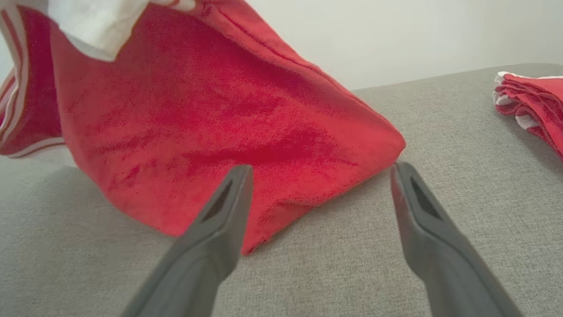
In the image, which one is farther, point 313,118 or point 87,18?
point 313,118

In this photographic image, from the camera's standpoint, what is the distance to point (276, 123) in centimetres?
24.3

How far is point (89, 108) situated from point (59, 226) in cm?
12.8

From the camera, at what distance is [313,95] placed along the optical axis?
0.779 feet

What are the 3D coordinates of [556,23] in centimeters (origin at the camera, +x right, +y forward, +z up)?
(47.5, 53.3, 23.7)

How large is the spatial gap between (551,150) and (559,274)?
4.89 inches

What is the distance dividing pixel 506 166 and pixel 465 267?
8.89 inches

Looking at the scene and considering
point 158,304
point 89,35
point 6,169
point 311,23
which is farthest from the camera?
point 311,23

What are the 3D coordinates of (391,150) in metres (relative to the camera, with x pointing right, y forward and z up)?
(0.085, 0.258, 0.007)

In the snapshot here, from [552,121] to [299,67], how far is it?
19.0 centimetres

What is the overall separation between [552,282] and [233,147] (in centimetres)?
21.6

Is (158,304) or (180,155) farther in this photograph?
(180,155)

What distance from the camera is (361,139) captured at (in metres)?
0.25

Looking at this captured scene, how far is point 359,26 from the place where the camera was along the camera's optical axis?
1.907ft

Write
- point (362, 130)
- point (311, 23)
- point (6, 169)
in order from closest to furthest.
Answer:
point (362, 130) → point (6, 169) → point (311, 23)

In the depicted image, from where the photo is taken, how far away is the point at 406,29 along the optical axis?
57.3cm

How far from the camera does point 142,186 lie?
10.59 inches

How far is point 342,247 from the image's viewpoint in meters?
0.22

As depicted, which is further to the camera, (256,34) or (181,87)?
(181,87)

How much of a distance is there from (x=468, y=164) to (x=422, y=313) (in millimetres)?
138

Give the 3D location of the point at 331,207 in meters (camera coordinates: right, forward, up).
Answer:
(0.038, 0.258, -0.037)

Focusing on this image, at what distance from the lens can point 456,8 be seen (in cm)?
54.7

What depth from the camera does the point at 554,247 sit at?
7.26 inches
